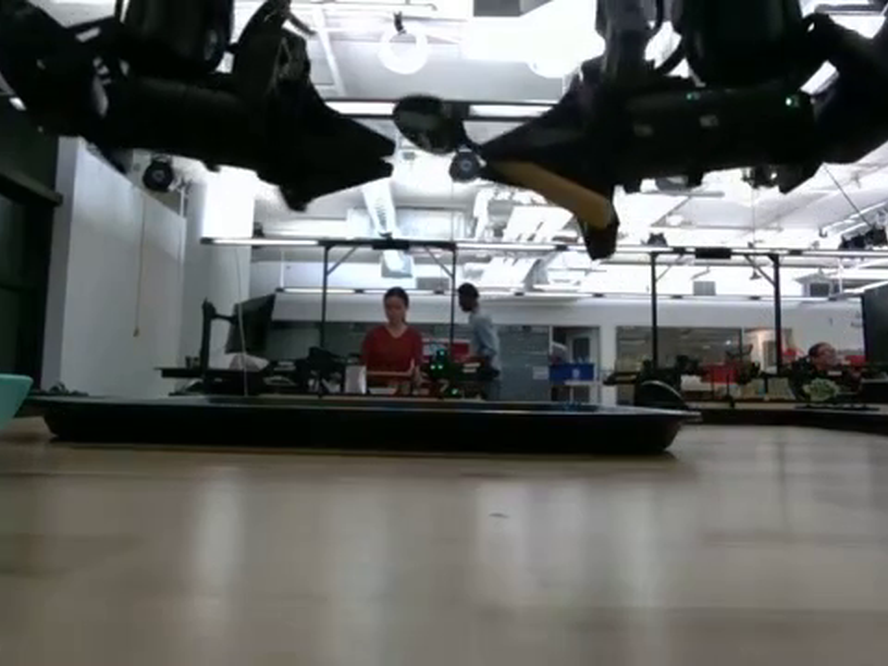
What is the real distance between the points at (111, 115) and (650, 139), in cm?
37.6
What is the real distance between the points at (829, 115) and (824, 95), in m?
0.015
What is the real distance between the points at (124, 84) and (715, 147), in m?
0.411
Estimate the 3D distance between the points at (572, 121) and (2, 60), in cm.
38.5
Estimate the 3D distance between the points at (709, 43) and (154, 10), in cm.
39.5
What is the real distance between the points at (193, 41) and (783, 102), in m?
0.412
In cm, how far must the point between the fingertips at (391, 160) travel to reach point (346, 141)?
4.3
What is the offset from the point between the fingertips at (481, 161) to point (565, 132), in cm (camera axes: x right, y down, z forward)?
5.3, -1.4, -1.9
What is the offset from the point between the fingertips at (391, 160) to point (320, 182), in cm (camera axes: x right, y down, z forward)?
-5.7, 1.3, 1.8
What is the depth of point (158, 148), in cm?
45.7
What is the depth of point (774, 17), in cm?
38.4
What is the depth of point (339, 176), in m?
0.484
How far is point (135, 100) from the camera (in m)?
0.435
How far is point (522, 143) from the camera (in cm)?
40.0
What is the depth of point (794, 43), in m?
0.388
